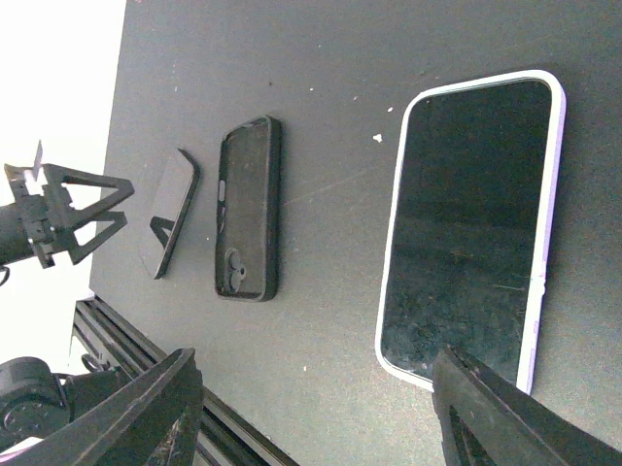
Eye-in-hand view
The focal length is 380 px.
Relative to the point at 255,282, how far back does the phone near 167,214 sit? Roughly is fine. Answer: Roughly 5 inches.
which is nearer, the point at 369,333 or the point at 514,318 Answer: The point at 514,318.
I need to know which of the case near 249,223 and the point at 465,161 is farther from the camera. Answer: The case near 249,223.
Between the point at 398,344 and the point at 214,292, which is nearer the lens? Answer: The point at 398,344.
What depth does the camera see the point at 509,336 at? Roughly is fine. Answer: Roughly 6 inches.
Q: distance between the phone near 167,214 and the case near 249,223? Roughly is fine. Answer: Roughly 6 inches.
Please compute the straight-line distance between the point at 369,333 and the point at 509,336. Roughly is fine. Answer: Roughly 3 inches.
